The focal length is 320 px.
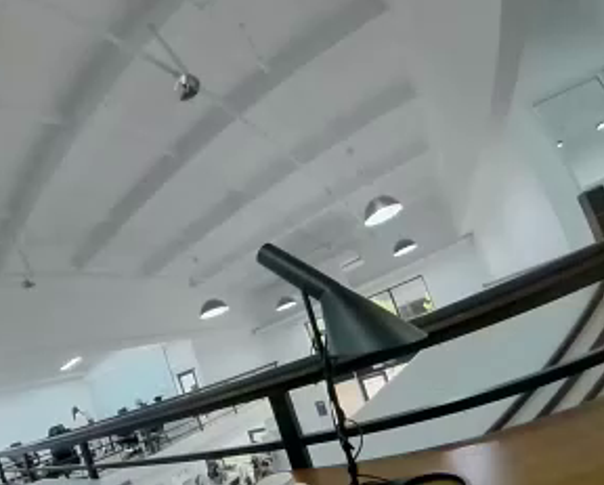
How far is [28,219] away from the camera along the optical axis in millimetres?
3330

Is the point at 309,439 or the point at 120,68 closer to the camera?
the point at 309,439

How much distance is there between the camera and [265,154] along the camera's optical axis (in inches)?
193.08

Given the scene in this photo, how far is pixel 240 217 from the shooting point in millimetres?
5714

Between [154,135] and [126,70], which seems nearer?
[126,70]

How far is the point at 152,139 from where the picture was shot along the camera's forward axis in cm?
368.6

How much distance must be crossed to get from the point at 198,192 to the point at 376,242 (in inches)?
167.88

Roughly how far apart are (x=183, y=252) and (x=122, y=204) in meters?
1.55

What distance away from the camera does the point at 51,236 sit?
3.86 metres

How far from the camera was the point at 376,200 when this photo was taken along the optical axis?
4.64m

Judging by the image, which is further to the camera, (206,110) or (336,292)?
(206,110)

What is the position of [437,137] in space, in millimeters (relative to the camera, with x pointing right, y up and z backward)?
(2233, 1771, -5475)

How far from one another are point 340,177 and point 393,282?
307.7 centimetres

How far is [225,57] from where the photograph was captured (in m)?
3.30

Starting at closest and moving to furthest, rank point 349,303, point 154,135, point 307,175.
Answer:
1. point 349,303
2. point 154,135
3. point 307,175

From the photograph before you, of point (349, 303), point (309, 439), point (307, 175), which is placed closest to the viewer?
point (349, 303)

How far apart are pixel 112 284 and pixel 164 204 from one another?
6.615ft

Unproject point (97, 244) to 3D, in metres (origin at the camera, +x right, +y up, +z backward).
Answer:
(-3.225, 0.131, -4.503)

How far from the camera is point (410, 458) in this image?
0.69 metres

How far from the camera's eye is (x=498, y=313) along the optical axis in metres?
0.78

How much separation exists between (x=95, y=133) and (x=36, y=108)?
0.73 m

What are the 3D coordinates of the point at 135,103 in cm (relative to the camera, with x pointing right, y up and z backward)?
(-165.0, 157.0, -312.7)

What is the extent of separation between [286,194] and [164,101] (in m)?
2.80
